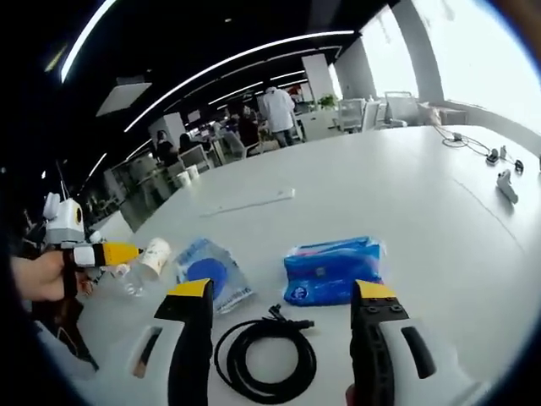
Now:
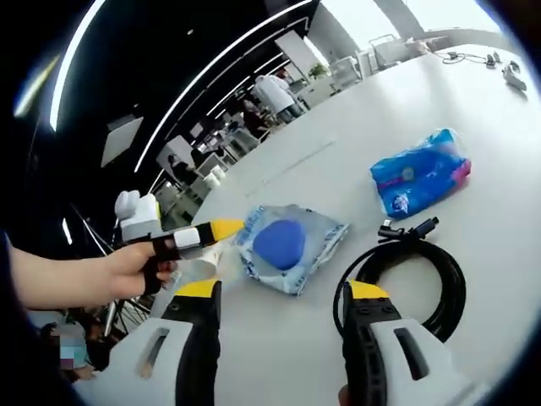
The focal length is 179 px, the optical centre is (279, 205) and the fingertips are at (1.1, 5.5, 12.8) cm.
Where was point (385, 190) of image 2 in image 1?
[295, 277]
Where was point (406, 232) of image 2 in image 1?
[285, 321]
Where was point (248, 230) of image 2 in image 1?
[189, 255]
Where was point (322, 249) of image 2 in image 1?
[228, 302]
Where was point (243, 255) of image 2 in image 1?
[179, 276]
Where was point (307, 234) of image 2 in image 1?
[225, 283]
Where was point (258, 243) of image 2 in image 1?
[191, 270]
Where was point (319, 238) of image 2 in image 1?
[231, 291]
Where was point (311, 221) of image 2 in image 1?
[232, 273]
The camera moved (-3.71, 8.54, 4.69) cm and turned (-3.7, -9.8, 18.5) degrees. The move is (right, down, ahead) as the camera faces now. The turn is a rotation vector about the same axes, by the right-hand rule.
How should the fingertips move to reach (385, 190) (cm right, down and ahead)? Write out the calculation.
In image 1: (295, 277)
Lens distortion: too large to triangulate
Depth ≈ 18.2 cm
Right of the camera ≈ 12.4 cm
Down from the camera ≈ -1.7 cm
From the fingertips = (right, down, depth) - fingertips = (12.4, -1.7, 18.2) - (1.1, 5.5, 12.8) = (11.3, -7.2, 5.4) cm
Would the fingertips close on that exact spot? no
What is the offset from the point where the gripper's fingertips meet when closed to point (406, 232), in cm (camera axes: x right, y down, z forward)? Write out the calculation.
In image 1: (285, 321)
Lens distortion: too large to triangulate
Depth ≈ 14.7 cm
Right of the camera ≈ 12.9 cm
Down from the camera ≈ 2.7 cm
From the fingertips = (right, down, depth) - fingertips = (12.9, 2.7, 14.7) - (1.1, 5.5, 12.8) = (11.8, -2.8, 1.9) cm
Would the fingertips close on that exact spot? no
